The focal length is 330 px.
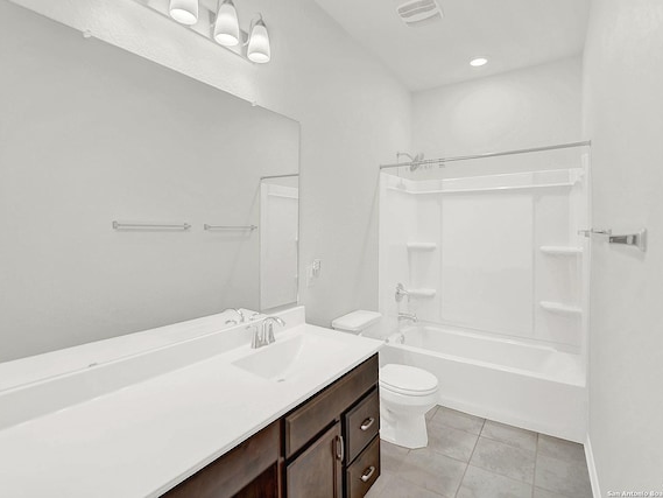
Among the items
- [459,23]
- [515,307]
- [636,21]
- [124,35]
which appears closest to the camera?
[636,21]

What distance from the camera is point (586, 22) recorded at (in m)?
2.31

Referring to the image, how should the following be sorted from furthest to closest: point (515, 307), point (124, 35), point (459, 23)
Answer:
point (515, 307)
point (459, 23)
point (124, 35)

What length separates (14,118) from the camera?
100 cm

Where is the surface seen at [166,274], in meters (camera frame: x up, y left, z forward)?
(-0.10, 0.67, 1.37)

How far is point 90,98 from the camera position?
3.77 feet

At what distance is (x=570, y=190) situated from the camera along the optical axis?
2.67m

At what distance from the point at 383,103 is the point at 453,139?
35.1 inches

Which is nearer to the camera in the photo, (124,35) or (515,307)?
(124,35)

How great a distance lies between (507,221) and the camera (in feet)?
9.68

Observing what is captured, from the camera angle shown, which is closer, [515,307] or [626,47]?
[626,47]

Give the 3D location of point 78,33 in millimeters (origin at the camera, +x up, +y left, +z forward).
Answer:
(713, 834, 1123)

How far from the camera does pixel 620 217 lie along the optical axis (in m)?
1.24

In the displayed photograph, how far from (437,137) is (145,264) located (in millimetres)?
3102

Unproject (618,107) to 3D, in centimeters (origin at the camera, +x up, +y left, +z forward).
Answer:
(57, -115, 129)

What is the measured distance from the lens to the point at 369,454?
1.65 meters

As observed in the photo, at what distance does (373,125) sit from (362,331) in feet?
5.70

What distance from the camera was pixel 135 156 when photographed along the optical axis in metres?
1.27

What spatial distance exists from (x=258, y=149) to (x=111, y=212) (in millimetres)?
787

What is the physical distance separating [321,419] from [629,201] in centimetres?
134

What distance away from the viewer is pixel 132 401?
1.08m

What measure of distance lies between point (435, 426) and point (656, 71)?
2.28 meters

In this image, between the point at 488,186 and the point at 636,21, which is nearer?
the point at 636,21
